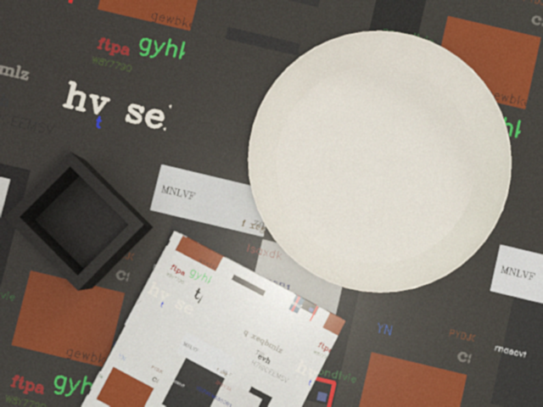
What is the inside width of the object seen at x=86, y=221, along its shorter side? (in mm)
55
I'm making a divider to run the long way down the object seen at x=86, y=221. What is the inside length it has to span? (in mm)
64
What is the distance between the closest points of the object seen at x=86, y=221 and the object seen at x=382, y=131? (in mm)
86
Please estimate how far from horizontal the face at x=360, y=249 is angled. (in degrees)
0
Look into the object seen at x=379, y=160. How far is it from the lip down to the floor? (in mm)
24
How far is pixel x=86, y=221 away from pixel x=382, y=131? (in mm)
254
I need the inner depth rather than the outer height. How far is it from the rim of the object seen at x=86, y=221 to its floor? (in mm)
44
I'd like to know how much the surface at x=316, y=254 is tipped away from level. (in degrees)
43
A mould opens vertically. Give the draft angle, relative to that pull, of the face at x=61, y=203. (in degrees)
90
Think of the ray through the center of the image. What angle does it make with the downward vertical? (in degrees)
4
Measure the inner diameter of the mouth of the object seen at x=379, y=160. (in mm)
207
